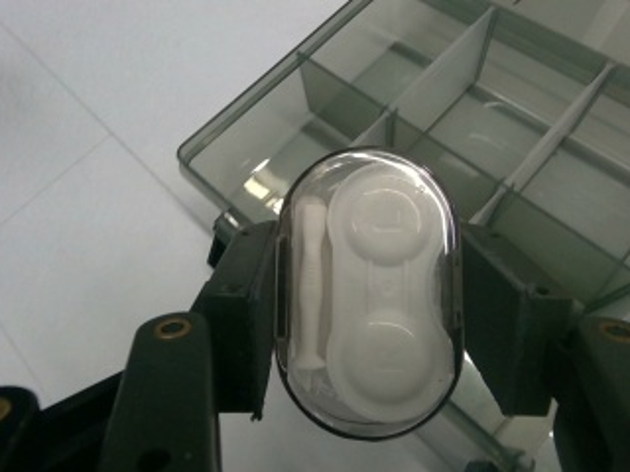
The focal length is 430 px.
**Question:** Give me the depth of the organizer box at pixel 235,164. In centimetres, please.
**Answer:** Around 19.2 centimetres.

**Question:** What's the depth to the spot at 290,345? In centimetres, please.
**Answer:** 8.1 centimetres.

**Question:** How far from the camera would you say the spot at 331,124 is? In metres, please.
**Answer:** 0.198 metres or so.

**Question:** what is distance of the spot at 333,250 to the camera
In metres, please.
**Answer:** Looks like 0.080 metres.

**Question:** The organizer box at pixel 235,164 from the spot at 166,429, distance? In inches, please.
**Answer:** It's about 6.0 inches.

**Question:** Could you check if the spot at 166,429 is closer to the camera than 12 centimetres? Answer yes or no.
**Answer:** Yes

